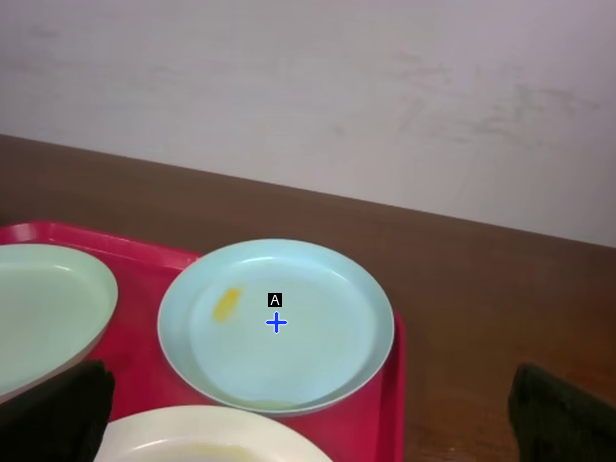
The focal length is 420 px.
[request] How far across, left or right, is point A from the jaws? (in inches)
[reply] Probably 1.1 inches left.
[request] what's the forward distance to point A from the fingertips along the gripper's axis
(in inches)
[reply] 8.5 inches ahead.
